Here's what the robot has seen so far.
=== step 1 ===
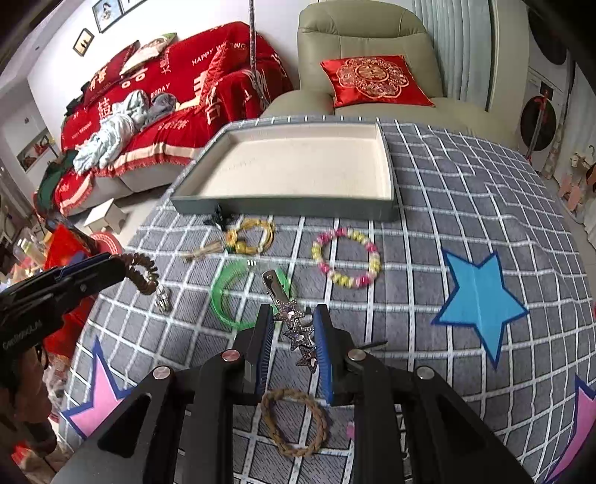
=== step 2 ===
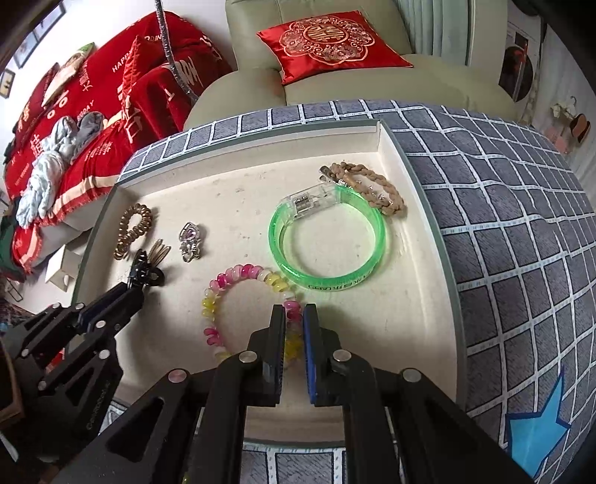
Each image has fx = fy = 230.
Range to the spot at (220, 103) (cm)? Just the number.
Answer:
46.2
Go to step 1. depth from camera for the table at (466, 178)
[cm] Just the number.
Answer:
28.3
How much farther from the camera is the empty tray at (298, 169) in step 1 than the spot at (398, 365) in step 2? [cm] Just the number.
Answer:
22.0
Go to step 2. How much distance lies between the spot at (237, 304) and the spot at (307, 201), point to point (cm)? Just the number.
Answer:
8.4
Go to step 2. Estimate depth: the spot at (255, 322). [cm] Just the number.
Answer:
13.2
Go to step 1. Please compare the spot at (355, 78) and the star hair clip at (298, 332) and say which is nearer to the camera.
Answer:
star hair clip at (298, 332)
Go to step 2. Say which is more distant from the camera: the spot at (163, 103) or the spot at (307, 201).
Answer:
spot at (163, 103)
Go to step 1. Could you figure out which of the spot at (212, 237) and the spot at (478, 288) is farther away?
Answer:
spot at (212, 237)
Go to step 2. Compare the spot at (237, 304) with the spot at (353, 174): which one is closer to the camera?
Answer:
spot at (237, 304)
